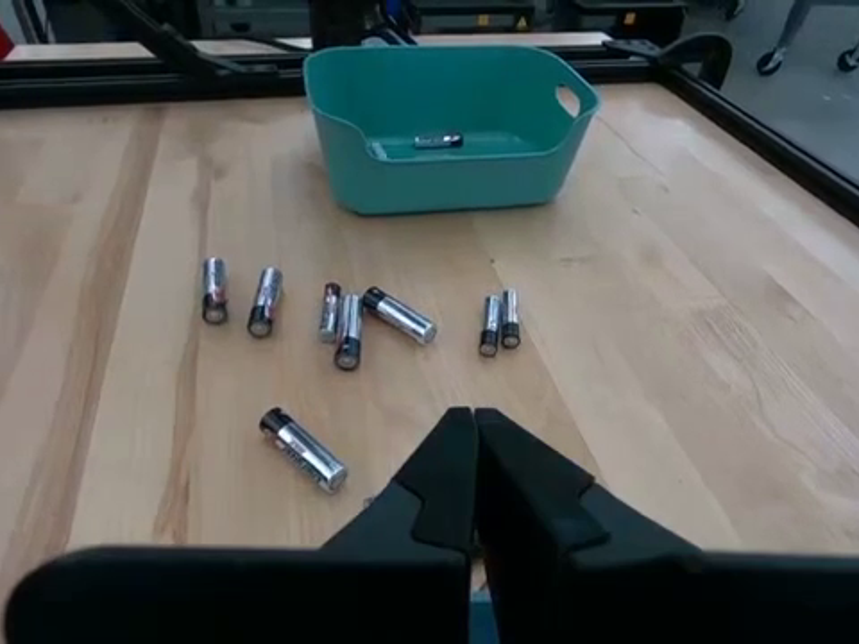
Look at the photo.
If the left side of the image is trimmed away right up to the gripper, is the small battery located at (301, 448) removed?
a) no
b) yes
b) yes
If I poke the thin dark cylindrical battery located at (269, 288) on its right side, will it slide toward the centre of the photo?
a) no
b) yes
a) no
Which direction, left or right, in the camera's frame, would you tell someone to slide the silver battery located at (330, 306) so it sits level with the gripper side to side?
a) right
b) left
a) right
